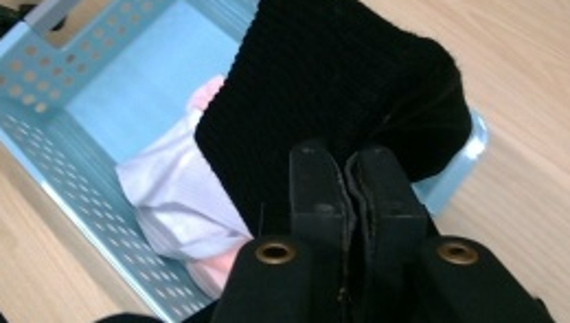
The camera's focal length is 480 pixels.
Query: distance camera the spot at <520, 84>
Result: Estimated at 36.7 centimeters.
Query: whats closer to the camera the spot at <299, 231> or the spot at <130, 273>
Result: The spot at <299, 231>.
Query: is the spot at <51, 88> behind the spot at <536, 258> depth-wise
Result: Yes.
